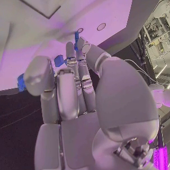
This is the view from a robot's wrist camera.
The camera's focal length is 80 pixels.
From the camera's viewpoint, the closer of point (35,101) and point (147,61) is point (35,101).
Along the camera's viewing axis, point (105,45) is 0.289 meters out.
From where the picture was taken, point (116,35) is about 0.237 meters away.
